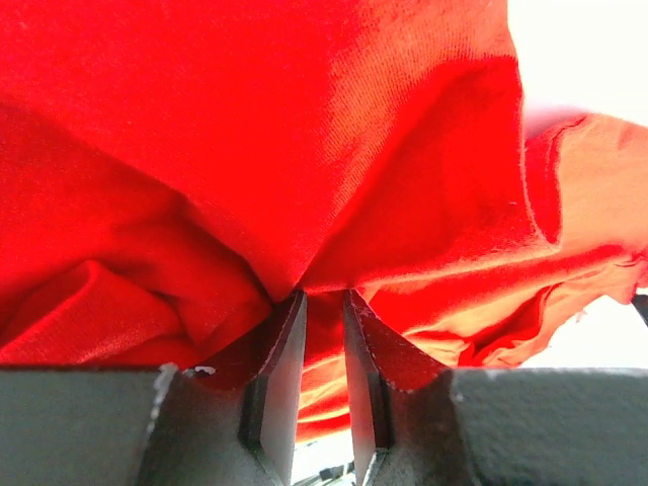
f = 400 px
Depth reading at the surface at <71, 312>? (Unit: centimeters) -> 9.8 centimetres
Depth reading at the surface at <337, 161>? (Unit: centimeters) -> 10.9 centimetres
Depth reading at the surface at <106, 205>? (Unit: centimeters) -> 9.9 centimetres
Depth reading at the surface at <366, 311>? (Unit: centimeters) -> 11.5 centimetres
Depth reading at the surface at <112, 127>? (Unit: centimeters) -> 8.6 centimetres
Depth reading at the surface at <568, 294>? (Unit: centimeters) -> 31.9 centimetres
How far away does the surface at <161, 23> sit from the point where this was shot? (Unit: centimeters) -> 7.4 centimetres
How far apart, point to point, are the surface at <568, 294> and the surface at <337, 161>? (Unit: centimeters) -> 29.1 centimetres
